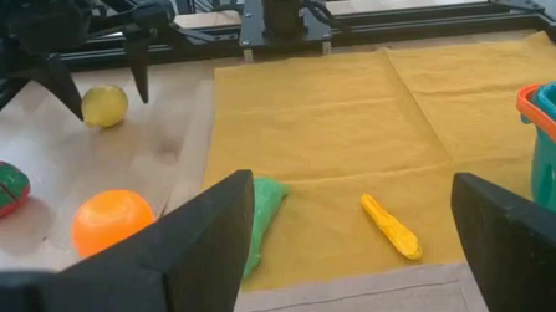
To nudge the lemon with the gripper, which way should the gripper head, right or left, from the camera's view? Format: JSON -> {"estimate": "left"}
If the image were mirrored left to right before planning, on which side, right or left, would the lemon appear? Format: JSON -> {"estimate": "right"}
